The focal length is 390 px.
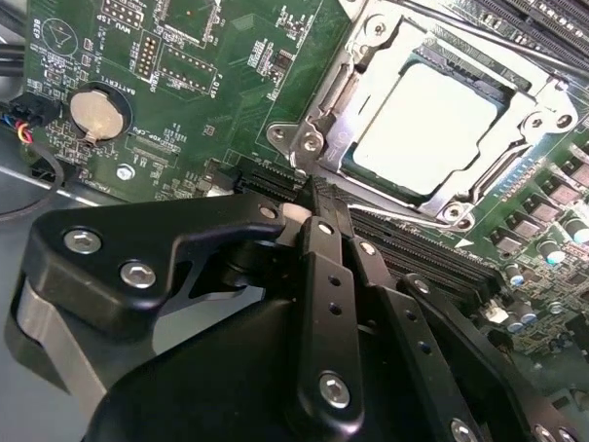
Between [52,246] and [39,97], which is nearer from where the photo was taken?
[52,246]

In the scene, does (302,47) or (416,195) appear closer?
(302,47)

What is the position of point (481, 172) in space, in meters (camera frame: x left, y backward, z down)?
(-0.075, -0.155, -0.019)

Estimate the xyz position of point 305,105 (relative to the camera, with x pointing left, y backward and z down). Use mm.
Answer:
(-4, -147, -44)

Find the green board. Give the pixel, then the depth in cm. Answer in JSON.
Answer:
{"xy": [209, 99], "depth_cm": 14.8}

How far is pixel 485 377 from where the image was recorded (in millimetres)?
92

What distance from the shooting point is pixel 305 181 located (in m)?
0.167

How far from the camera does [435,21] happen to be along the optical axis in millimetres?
125

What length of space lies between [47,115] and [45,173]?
0.027 m

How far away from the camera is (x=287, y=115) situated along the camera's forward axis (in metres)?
0.150

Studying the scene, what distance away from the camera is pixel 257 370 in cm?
6.8

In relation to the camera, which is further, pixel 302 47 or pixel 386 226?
pixel 386 226

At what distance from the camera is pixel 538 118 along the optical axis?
139mm

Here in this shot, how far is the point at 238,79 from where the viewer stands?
142 millimetres

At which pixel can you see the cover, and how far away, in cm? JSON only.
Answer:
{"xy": [375, 64], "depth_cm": 13.1}

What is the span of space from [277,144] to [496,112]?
0.081 metres

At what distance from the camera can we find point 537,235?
0.587ft

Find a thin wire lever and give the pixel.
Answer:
[406,218]

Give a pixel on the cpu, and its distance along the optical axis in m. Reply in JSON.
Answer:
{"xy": [423, 128], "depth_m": 0.142}

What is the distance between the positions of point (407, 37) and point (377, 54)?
0.011 meters

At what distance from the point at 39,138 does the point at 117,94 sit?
0.044m
